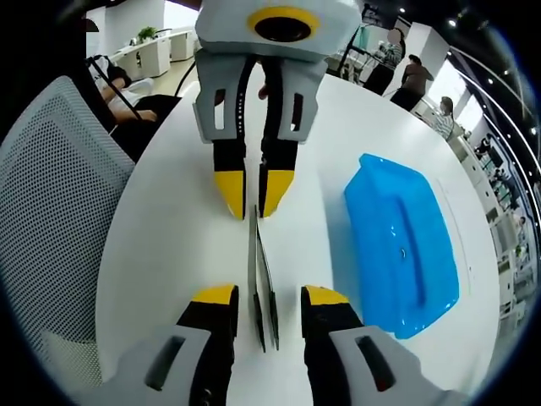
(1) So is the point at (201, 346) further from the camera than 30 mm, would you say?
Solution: Yes.
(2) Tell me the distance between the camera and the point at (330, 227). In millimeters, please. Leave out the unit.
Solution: 166
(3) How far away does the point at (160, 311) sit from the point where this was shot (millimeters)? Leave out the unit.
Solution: 99
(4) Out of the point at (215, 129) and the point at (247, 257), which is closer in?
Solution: point at (215, 129)
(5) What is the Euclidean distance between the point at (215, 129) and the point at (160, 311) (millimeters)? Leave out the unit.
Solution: 138
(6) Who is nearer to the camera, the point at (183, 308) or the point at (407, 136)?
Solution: point at (183, 308)
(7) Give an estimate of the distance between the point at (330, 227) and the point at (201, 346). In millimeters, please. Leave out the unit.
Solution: 147
